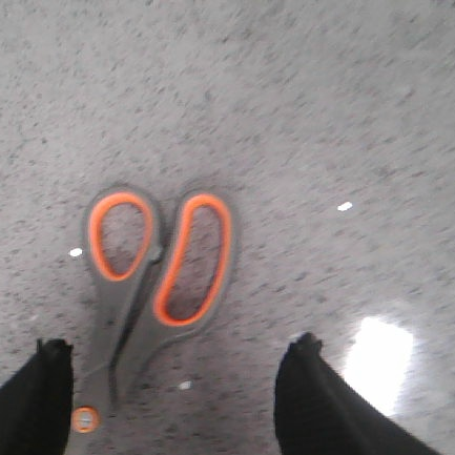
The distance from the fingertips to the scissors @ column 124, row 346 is 5.1 in.
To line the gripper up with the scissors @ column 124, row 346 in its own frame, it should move 0.9 in left and 2.5 in down.
